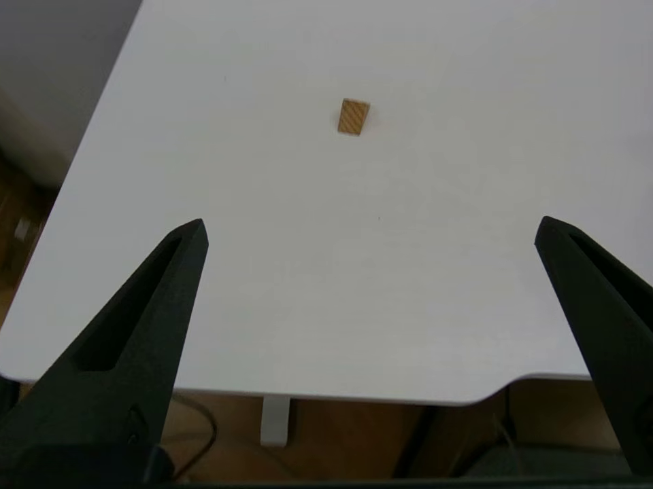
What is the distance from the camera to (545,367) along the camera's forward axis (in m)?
0.34

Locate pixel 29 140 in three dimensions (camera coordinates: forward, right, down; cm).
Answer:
(108.2, -71.3, -24.9)

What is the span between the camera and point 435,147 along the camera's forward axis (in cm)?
45.0

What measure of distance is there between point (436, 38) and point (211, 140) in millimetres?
299

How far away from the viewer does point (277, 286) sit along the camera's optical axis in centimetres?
38.6

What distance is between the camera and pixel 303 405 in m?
1.04

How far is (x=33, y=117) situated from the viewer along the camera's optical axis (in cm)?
98.3

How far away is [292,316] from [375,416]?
74.7 centimetres

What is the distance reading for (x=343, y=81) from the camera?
1.650 feet

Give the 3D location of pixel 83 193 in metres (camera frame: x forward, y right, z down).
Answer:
(0.446, -0.241, -0.051)

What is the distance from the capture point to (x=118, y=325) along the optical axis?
0.288 feet

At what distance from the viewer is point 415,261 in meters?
0.39

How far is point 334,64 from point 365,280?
0.28 m

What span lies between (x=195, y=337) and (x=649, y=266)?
0.40 m

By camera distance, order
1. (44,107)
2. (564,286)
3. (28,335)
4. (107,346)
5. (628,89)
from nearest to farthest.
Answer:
1. (107,346)
2. (564,286)
3. (28,335)
4. (628,89)
5. (44,107)

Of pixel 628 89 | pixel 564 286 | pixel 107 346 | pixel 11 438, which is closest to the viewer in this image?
pixel 11 438

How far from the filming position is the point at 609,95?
0.47m

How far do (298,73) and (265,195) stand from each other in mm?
173

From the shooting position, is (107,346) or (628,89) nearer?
(107,346)

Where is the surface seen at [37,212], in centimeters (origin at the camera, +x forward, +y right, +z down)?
(128.6, -82.6, -9.0)

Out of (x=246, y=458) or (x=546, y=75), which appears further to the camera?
(x=246, y=458)

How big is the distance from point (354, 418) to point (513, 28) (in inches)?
33.52

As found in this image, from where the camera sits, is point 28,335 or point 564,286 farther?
point 28,335
